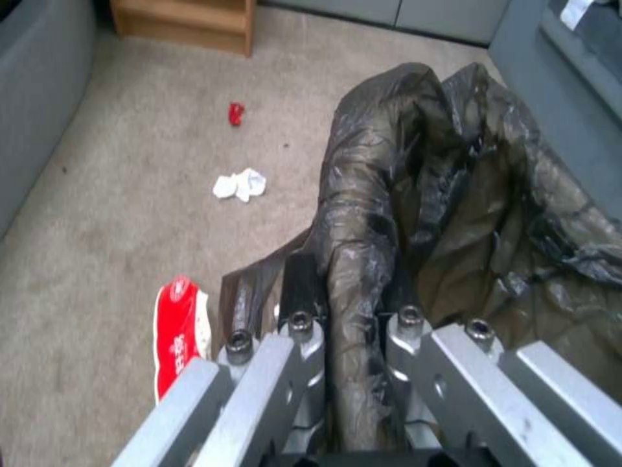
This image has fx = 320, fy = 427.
How much distance separates the camera from the spot at (371, 39)? Roughly is fine.
=> ~117 centimetres
Please compute the straight-line distance between the spot at (149, 399) and the spot at (227, 154). Roughly is fine.
=> ~44 centimetres
Which one is deeper in the image, the spot at (227, 154) or the spot at (164, 39)?
=> the spot at (164, 39)
